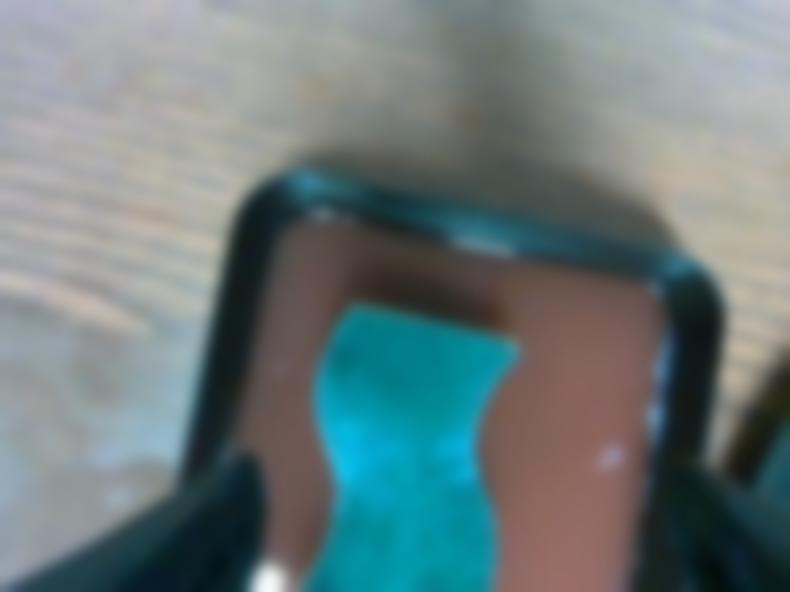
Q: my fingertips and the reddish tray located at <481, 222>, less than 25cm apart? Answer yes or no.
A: Yes.
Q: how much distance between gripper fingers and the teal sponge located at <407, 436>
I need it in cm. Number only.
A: 10.7
